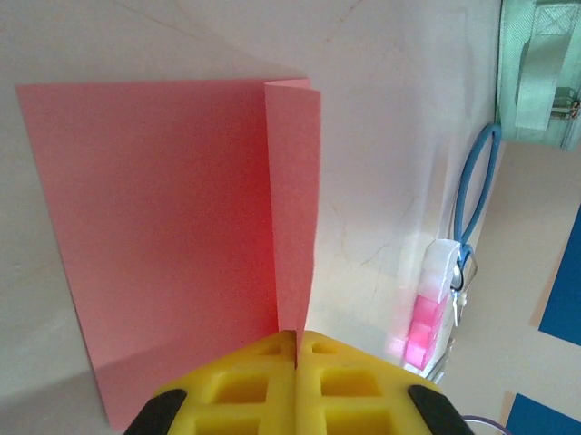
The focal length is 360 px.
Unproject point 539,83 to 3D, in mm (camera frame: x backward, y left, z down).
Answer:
(-366, -258, -138)

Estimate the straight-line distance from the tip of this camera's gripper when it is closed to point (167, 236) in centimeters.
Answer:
5.0

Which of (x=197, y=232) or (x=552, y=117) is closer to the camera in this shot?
(x=197, y=232)

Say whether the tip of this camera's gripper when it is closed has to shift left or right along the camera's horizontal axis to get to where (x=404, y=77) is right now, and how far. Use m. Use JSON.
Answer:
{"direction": "right", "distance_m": 0.066}

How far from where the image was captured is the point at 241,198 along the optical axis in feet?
0.421

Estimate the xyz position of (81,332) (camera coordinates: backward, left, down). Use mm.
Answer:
(-94, 56, 31)

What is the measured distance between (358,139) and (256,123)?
0.077 metres

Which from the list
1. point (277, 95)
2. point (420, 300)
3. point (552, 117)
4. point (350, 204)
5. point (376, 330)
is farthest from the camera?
point (552, 117)

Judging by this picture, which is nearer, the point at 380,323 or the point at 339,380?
the point at 339,380

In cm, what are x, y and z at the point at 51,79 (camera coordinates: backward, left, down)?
(-7.4, 5.0, -2.9)

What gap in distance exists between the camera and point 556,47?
0.347 meters

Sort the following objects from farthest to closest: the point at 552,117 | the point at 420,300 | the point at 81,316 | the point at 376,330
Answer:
the point at 552,117 > the point at 420,300 > the point at 376,330 > the point at 81,316

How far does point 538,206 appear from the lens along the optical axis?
0.620 m

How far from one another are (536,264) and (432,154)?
479 mm

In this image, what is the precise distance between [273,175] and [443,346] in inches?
24.05

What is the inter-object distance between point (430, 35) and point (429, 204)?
0.147 meters

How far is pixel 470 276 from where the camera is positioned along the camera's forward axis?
0.575 metres

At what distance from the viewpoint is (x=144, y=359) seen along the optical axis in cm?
11.2

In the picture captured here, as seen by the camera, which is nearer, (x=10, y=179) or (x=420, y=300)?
(x=10, y=179)

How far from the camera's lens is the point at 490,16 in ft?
1.066

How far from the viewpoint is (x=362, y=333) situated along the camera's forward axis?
26.9 cm

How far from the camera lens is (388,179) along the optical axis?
0.231m

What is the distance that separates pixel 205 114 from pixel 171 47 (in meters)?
0.020

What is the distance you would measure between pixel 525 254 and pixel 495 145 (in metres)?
0.259

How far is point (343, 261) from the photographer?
0.210 m

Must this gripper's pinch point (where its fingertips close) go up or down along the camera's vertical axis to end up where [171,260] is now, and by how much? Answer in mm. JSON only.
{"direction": "up", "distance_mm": 21}

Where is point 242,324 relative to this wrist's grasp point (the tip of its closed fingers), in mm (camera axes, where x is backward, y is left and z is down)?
(-55, 22, 10)
